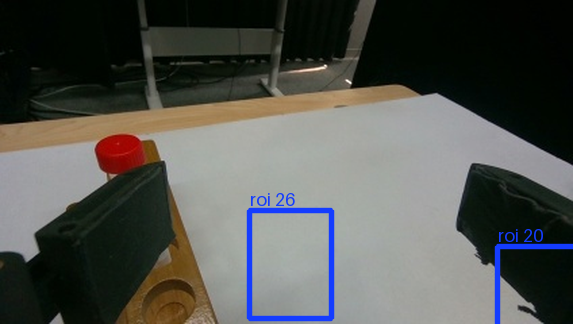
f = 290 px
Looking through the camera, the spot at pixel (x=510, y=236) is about 6.9 centimeters away.
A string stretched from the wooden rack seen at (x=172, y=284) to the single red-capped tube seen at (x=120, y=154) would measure 6.6 centimeters.
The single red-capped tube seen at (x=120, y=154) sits 13.7 centimeters from the camera.
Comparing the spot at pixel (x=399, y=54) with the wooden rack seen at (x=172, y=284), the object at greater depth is the spot at pixel (x=399, y=54).
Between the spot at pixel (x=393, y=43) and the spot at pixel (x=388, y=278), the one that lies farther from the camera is the spot at pixel (x=393, y=43).
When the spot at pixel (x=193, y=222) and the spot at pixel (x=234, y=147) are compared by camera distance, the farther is the spot at pixel (x=234, y=147).
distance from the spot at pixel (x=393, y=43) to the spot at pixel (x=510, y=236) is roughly 148.0 centimeters
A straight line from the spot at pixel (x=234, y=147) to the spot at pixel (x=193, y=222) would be 12.9 centimeters long.
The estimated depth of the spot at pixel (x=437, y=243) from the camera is 30.1 centimeters.
